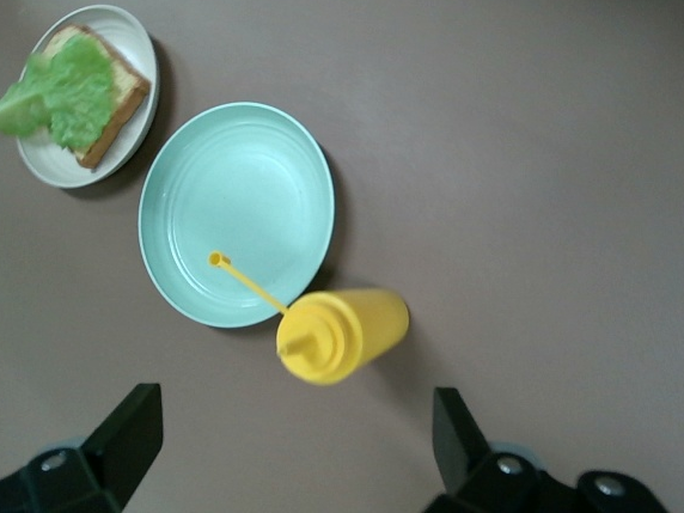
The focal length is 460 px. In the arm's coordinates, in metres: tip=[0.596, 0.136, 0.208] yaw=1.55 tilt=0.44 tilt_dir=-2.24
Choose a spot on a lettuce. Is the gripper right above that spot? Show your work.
Lettuce: pixel (61, 95)
Spot straight below the gripper: (365, 363)
Gap right in the picture ≈ -0.338 m
Gap up in the picture ≈ 0.240 m
Picture right, in the arm's axes = (cos(yaw), sin(yaw)) = (cos(1.55), sin(1.55)) = (0.021, 1.000)
Picture up, in the arm's axes = (-sin(yaw), cos(yaw)) = (-1.000, 0.021)
Move = gap right · picture right + gap up · picture up = -0.338 · (0.021, 1.000) + 0.240 · (-1.000, 0.021) = (-0.247, -0.333) m
Target = tip + move = (0.596, 0.136) + (-0.247, -0.333) = (0.349, -0.197) m
Distance to move = √((-0.247)² + (-0.333)²) = 0.415 m
Lined up (within 0.02 m)? 0.415 ≥ 0.02, so no
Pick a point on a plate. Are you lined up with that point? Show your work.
Plate: pixel (239, 187)
Spot straight below the gripper: (365, 363)
Gap right in the picture ≈ -0.154 m
Gap up in the picture ≈ 0.136 m
Picture right, in the arm's axes = (cos(yaw), sin(yaw)) = (cos(1.55), sin(1.55)) = (0.021, 1.000)
Picture up, in the arm's axes = (-sin(yaw), cos(yaw)) = (-1.000, 0.021)
Move = gap right · picture right + gap up · picture up = -0.154 · (0.021, 1.000) + 0.136 · (-1.000, 0.021) = (-0.139, -0.151) m
Target = tip + move = (0.596, 0.136) + (-0.139, -0.151) = (0.457, -0.015) m
Distance to move = √((-0.139)² + (-0.151)²) = 0.205 m
Lined up (within 0.02 m)? 0.205 ≥ 0.02, so no
